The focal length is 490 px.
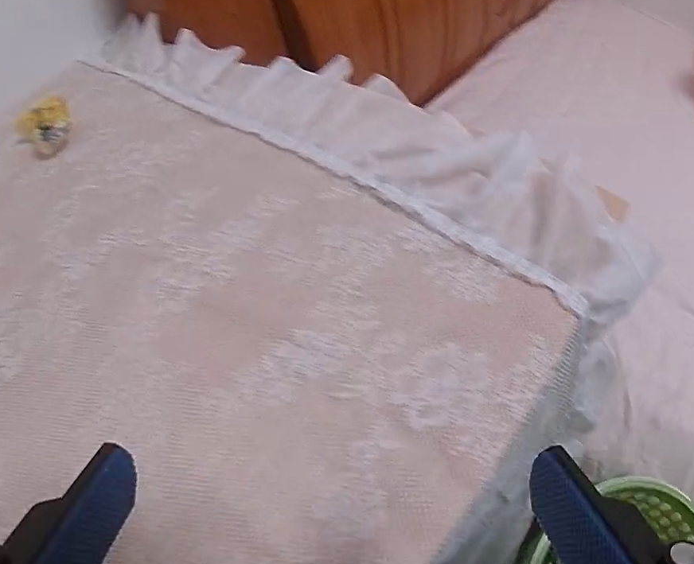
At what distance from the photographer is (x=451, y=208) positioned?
0.286 meters

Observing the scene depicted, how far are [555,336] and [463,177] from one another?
113 mm

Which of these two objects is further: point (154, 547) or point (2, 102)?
point (2, 102)

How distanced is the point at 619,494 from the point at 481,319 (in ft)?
1.292

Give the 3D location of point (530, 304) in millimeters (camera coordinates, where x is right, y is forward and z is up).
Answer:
(99, 252, -11)

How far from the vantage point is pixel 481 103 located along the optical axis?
88.0 centimetres

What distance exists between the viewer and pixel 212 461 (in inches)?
8.39

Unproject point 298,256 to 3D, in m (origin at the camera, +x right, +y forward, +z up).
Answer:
(-0.028, 0.282, 0.015)

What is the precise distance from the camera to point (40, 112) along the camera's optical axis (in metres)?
0.366

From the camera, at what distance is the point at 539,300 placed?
253 mm

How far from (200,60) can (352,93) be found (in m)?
0.174

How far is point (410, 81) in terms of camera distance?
2.575 feet

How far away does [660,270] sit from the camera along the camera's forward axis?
0.647m

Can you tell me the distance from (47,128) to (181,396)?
0.965 feet

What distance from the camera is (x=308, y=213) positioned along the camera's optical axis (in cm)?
30.2

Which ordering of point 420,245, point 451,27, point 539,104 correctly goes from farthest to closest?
point 539,104, point 451,27, point 420,245

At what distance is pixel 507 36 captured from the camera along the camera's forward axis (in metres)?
1.052

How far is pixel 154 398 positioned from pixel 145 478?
0.140 feet

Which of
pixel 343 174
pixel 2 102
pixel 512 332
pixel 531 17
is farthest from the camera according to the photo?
pixel 531 17

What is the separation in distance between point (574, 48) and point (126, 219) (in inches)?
46.07

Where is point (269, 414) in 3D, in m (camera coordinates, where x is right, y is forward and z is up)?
(-0.037, 0.226, -0.063)

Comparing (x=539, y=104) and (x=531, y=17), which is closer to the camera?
(x=539, y=104)

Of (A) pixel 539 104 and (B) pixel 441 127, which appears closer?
(B) pixel 441 127
